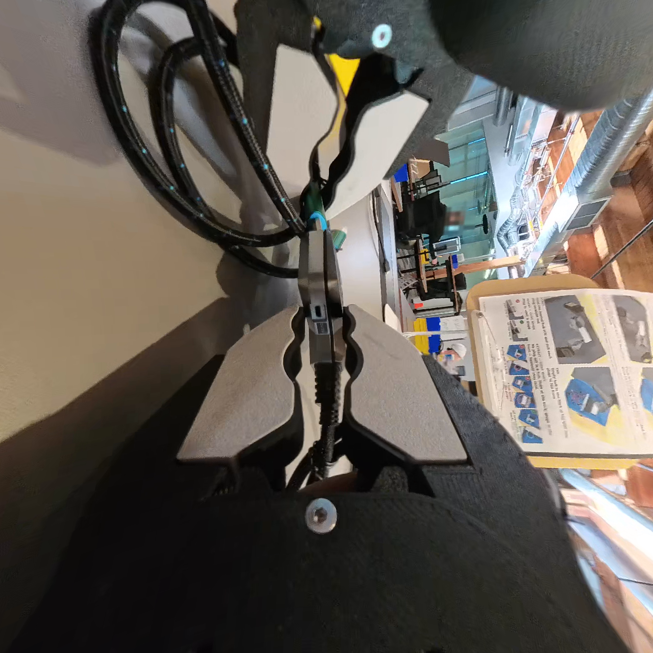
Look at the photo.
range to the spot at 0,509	6.7 cm
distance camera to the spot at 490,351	51.3 cm
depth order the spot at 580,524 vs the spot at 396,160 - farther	the spot at 580,524
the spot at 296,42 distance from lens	9.6 cm
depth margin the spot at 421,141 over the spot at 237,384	5.0 cm
